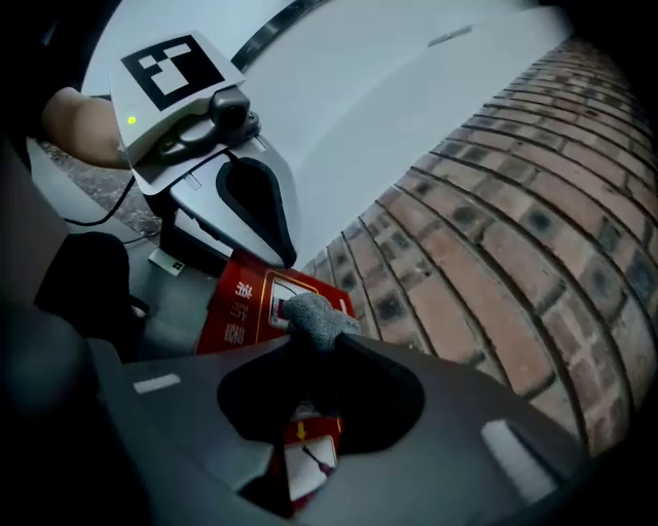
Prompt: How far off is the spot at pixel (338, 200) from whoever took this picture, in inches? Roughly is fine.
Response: Depth: 15 inches.

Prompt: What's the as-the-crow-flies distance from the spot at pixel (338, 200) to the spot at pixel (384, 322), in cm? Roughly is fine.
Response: Roughly 30 centimeters.

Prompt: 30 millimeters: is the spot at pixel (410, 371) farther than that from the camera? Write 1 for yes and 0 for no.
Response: 1

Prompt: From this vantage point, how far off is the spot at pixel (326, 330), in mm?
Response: Around 99 millimeters.

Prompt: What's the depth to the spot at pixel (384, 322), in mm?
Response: That's 215 millimeters.

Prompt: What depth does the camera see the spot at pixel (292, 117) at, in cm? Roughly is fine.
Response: Approximately 32 centimeters.

